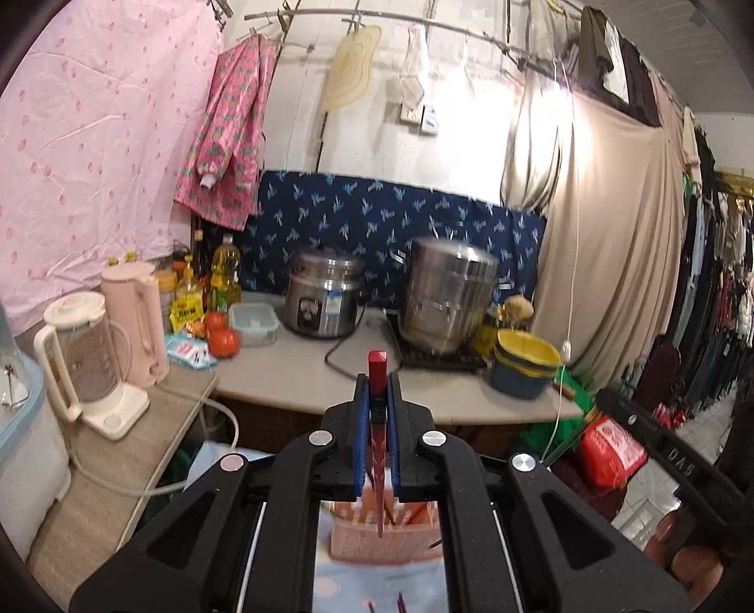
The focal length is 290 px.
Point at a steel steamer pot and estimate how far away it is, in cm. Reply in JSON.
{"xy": [448, 302], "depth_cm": 78.0}
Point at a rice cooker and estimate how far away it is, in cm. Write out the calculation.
Pixel: (323, 300)
Opposite edges: (288, 288), (358, 299)
Span in the image = sqrt((358 - 288)^2 + (299 - 288)^2) = 71 px
True span ≈ 22.2 cm
Depth = focal length * true span / span in the image = 290 * 22.2 / 71 = 90.7 cm
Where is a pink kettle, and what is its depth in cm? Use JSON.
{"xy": [135, 321], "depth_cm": 41.1}
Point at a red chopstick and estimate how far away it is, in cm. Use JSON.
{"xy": [378, 425], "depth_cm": 11.6}
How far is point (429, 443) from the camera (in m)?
0.07
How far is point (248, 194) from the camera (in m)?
0.90
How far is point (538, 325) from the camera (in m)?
1.07
